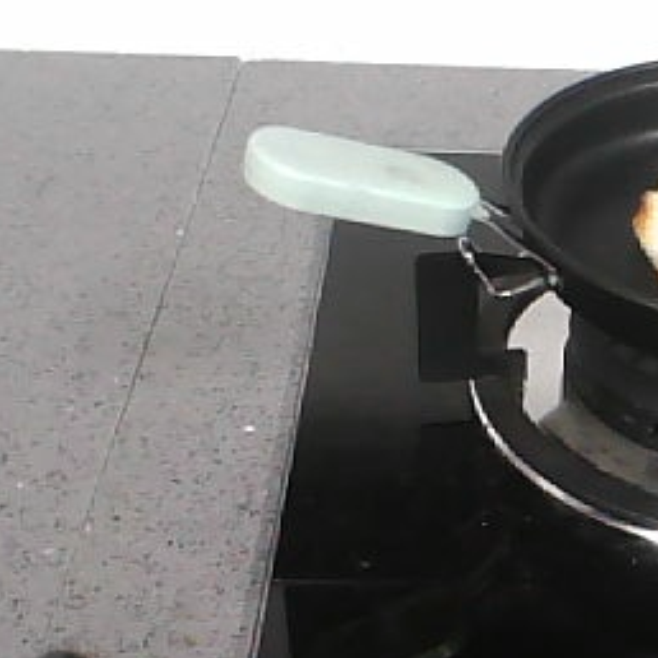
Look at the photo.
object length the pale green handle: 6 cm
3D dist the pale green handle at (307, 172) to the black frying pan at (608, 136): 15 cm
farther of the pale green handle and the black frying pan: the black frying pan
